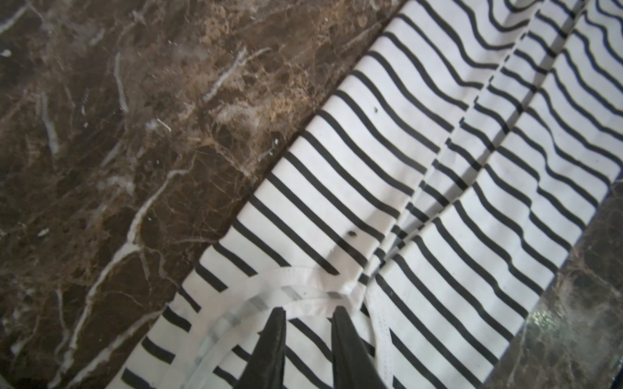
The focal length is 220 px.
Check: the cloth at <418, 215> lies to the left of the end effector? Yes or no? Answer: no
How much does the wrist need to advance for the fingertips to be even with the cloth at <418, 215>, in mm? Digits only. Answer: 73
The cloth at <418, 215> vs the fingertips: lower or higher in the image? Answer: higher
